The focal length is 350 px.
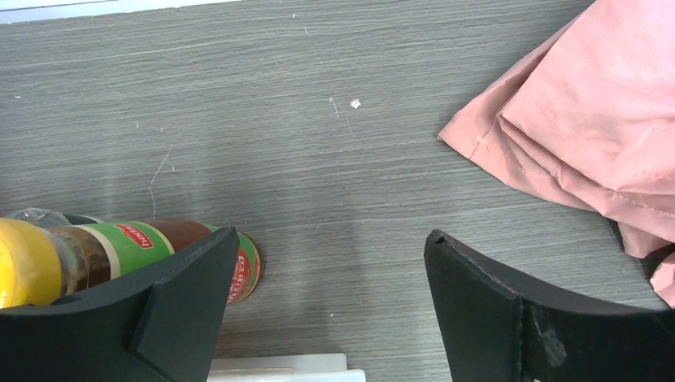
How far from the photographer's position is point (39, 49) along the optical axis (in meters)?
0.302

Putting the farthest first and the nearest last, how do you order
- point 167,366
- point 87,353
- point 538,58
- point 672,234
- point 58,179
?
point 58,179, point 538,58, point 672,234, point 167,366, point 87,353

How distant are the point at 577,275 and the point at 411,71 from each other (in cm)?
19.8

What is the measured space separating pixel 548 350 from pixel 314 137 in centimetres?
23.3

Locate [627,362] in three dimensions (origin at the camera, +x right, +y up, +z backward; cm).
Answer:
(4.2, -2.5, -5.1)

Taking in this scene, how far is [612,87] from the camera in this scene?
217 mm

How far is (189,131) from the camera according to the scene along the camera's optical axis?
0.928 feet

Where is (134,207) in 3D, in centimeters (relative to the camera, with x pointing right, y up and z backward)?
(-15.9, -1.3, -27.2)

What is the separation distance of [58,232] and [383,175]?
20.8 centimetres

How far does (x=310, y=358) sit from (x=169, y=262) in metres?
0.163

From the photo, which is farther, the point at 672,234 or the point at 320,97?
the point at 320,97

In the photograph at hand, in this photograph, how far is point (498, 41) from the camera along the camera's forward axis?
0.948ft

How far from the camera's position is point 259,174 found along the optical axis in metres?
0.274

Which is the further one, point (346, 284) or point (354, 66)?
point (354, 66)

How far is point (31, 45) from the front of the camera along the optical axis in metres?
0.302

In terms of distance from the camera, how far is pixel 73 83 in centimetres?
29.5

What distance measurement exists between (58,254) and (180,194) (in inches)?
7.51

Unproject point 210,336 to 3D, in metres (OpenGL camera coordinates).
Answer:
(-0.044, -0.050, -0.120)

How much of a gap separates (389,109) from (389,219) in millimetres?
88

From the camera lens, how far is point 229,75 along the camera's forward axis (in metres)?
0.291

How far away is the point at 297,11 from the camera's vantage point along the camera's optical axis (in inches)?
11.83

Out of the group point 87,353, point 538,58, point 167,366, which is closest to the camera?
point 87,353

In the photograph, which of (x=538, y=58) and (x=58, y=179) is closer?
(x=538, y=58)
